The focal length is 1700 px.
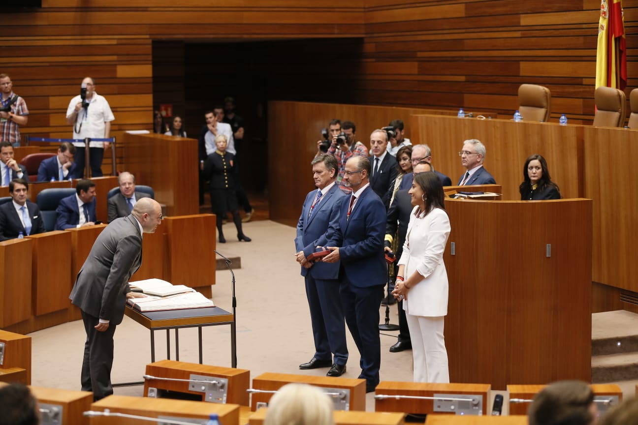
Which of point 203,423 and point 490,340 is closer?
point 203,423

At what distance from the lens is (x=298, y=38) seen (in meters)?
25.6

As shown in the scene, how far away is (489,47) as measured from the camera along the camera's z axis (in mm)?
19609

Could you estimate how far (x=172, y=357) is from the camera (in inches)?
477

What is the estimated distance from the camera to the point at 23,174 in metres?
17.3

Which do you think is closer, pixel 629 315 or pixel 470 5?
pixel 629 315

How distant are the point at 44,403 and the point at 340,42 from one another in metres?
19.6

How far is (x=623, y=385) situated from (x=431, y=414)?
4.86m

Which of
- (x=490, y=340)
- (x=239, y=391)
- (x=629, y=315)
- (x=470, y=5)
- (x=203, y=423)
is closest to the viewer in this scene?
(x=203, y=423)

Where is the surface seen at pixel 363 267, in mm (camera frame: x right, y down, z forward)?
(272, 342, 10508)

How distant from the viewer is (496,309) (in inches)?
408

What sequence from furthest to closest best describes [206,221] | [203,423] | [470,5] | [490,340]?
[470,5] > [206,221] > [490,340] > [203,423]

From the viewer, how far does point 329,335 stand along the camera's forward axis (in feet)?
36.6

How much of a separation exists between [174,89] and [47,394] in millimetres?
21698

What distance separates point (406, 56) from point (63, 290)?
959 centimetres

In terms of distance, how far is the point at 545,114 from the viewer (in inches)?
585

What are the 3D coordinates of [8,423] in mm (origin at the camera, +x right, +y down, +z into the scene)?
(-806, 548, 4410)

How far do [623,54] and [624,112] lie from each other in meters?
2.12

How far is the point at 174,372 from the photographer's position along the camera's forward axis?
7.34 meters

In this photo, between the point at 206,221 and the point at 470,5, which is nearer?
the point at 206,221

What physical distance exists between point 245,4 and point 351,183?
496 inches

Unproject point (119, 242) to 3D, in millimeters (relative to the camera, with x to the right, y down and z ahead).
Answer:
(-1098, 167, 9359)

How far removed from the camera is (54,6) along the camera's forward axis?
2089 centimetres
